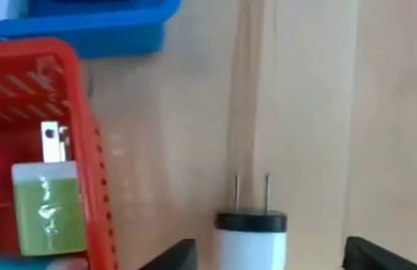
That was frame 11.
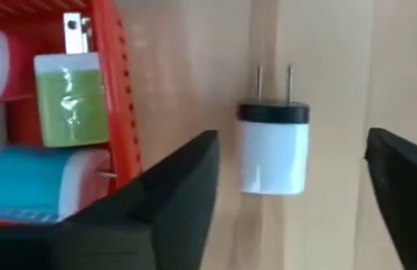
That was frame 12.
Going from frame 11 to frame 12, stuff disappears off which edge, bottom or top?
top

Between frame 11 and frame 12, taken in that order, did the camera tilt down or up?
down

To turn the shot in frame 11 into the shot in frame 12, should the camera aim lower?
yes

